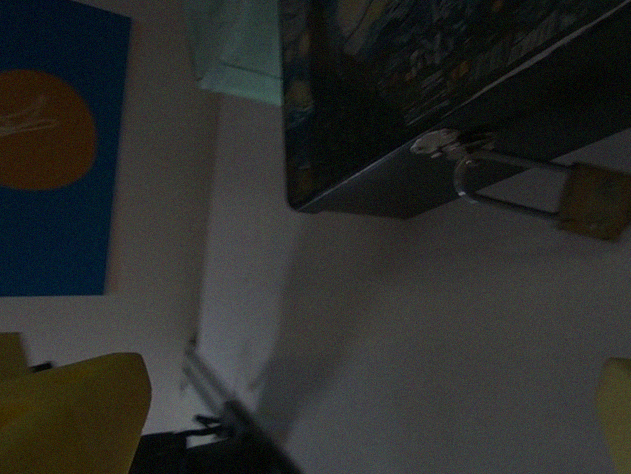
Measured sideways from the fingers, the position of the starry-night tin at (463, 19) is 3 cm to the right.
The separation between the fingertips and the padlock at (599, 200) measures 14 cm.
